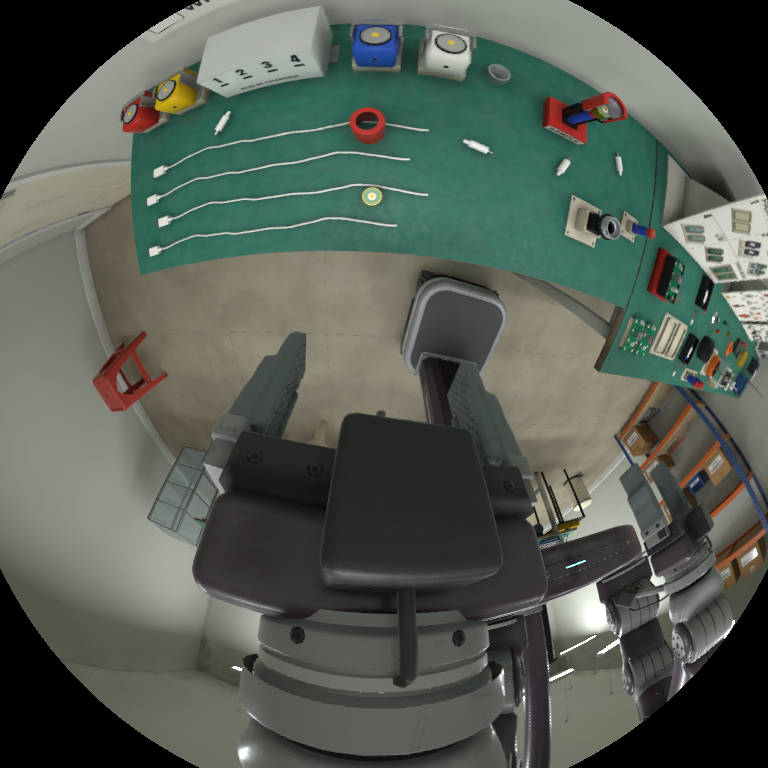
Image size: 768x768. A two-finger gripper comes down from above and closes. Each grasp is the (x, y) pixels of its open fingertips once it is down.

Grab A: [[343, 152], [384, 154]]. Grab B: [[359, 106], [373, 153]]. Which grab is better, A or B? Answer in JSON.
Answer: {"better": "B", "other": "misses"}

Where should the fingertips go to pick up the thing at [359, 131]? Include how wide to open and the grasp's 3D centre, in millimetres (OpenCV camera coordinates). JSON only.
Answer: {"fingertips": [[344, 133], [393, 124]], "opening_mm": 65, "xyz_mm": [-20, -338, 219]}

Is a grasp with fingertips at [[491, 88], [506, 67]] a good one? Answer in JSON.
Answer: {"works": false, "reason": "blocked"}

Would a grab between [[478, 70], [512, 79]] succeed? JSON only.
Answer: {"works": true}

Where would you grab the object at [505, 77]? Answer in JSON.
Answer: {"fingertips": [[491, 61], [500, 91]]}

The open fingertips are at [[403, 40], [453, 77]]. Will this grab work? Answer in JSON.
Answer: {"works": false, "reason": "slips"}

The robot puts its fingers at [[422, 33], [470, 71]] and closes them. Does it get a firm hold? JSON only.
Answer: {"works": true}

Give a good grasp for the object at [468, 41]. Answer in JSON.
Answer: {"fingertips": [[414, 46], [477, 58]]}

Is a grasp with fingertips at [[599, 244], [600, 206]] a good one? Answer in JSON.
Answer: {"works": true}

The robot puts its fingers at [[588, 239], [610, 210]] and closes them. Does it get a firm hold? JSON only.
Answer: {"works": true}

